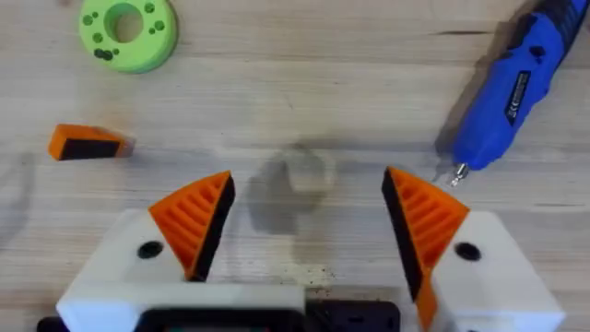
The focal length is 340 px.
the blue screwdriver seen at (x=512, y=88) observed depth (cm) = 30.4
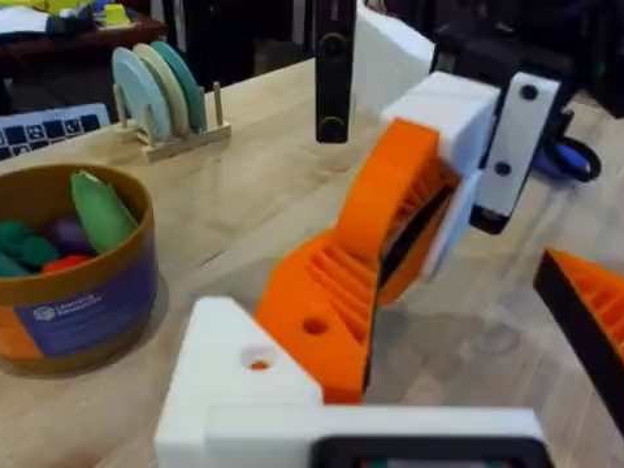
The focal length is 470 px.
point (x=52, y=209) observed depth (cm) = 38.2
